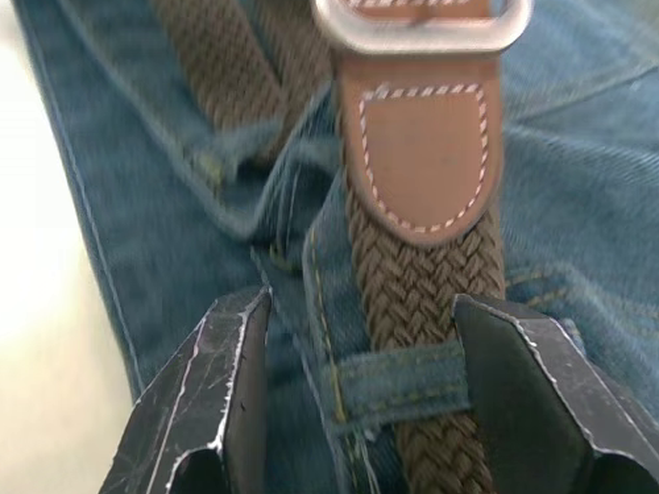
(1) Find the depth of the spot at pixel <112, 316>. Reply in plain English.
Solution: Its depth is about 121mm.
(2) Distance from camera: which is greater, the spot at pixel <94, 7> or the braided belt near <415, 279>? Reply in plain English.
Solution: The farther one is the spot at pixel <94, 7>.
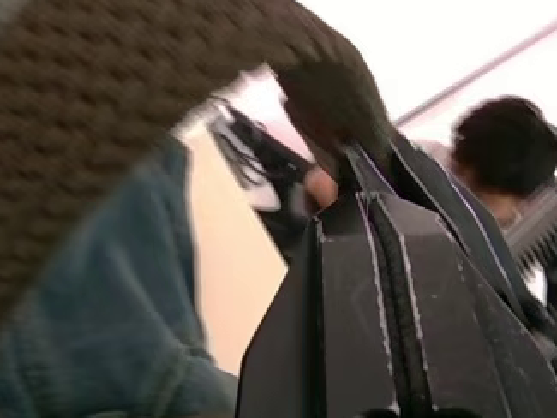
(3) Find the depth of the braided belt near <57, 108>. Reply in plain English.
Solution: Its depth is about 78mm.
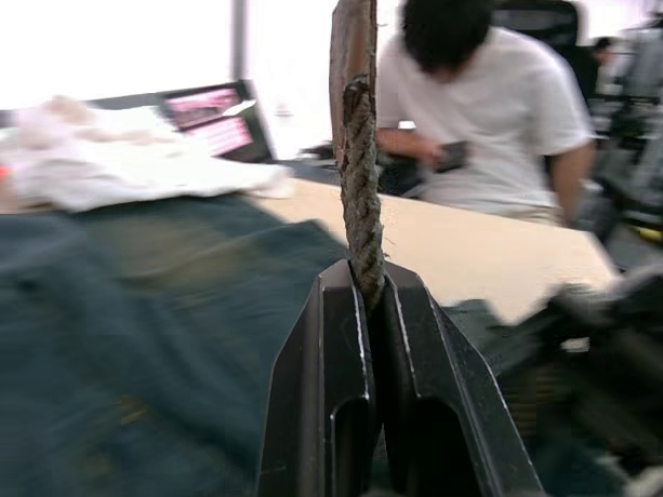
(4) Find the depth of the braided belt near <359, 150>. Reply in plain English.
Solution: Its depth is about 73mm.
